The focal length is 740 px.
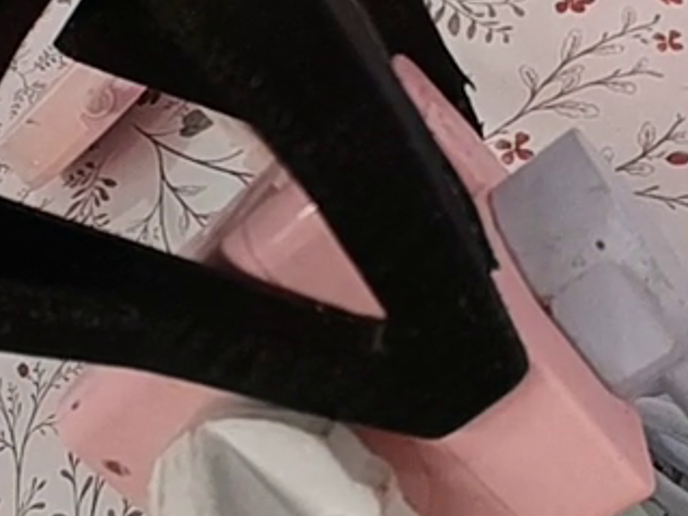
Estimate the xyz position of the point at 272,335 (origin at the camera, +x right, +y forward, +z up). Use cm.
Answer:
(-0.7, 7.1, -0.7)

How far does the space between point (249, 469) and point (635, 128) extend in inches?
8.23

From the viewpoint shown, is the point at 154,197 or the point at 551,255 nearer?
the point at 551,255

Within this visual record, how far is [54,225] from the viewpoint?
71mm

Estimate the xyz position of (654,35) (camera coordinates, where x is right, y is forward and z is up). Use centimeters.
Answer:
(11.7, 25.6, 8.7)

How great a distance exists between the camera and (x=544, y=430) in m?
0.08

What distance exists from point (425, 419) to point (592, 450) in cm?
2.1

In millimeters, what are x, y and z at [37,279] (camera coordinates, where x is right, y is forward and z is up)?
(-29, 66, -2)

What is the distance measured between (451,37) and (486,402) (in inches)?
9.69

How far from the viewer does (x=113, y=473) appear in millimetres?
94

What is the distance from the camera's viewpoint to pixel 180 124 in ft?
1.10

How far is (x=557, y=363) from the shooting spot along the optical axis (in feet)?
0.26

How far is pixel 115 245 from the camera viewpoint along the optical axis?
72 mm

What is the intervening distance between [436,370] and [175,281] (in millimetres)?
27

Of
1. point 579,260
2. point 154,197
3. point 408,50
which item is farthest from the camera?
point 154,197

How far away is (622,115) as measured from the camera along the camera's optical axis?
0.24m

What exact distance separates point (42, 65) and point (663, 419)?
1.340ft

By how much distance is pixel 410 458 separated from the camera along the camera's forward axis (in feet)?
0.28

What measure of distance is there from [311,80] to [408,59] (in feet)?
0.21

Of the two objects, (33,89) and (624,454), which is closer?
(624,454)

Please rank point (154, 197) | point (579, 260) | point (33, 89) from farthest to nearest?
point (33, 89) → point (154, 197) → point (579, 260)

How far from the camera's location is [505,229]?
0.301ft

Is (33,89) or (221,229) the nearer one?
(221,229)
